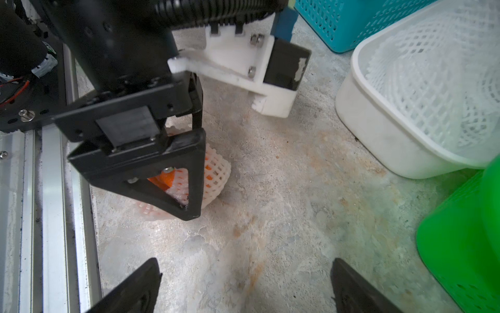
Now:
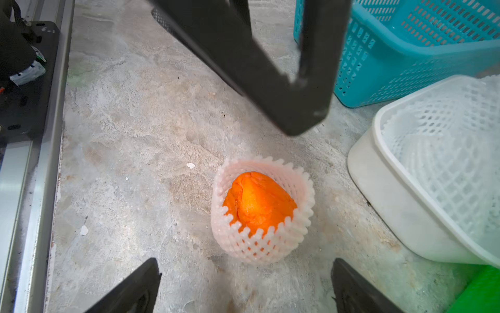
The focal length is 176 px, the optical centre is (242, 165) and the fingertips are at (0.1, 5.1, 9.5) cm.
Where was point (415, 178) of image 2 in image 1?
[391, 103]
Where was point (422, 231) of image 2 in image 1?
[399, 150]
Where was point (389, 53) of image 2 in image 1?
out of view
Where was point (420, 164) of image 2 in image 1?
[395, 88]
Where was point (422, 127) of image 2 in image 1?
[403, 56]
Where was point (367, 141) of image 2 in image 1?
[348, 77]
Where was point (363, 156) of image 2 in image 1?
[346, 94]
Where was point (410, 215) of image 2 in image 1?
[388, 138]
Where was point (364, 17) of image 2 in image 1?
out of view
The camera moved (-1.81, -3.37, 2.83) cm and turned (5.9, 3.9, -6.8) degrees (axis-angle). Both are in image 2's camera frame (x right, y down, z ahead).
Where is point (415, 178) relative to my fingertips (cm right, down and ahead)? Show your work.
Match in image 1: (391, 103)
Lens distortion: small
With the camera's turn undone = (391, 103) rotated by (-5.9, -3.9, 6.8) degrees = (373, 141)
Parallax in x = 373 - 415 = -42 px
Pixels from centre = 373 - 242 = 131 px
Depth = (focal length * move right - pixels from centre * move ahead) / parallax = (176 * (-1.81) - 131 * 2.83) / (-42) = (-318.56 - 370.73) / (-42) = -689.29 / (-42) = 16.4 cm
Right of the camera = (x - centre x) * depth / focal length = (415 - 242) * 16.4 / 176 = 16.1 cm
Down from the camera = (y - centre y) * depth / focal length = (178 - 165) * 16.4 / 176 = 1.2 cm
Offset = (right, down, depth) - fingertips = (16.1, 1.2, 16.4) - (0.1, 5.1, 9.5) = (16.0, -3.9, 6.9) cm
If I closed now, would that point be between the fingertips? no
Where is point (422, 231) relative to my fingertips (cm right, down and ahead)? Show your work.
Match in image 1: (399, 150)
Lens distortion: small, but non-square pixels can throw off triangulation
Estimated depth ≈ 16.3 cm
Right of the camera ≈ 16.8 cm
Down from the camera ≈ 5.7 cm
Offset = (right, down, depth) - fingertips = (16.8, 5.7, 16.3) - (0.1, 5.1, 9.5) = (16.7, 0.6, 6.8) cm
If I closed now, would that point be between the fingertips? no
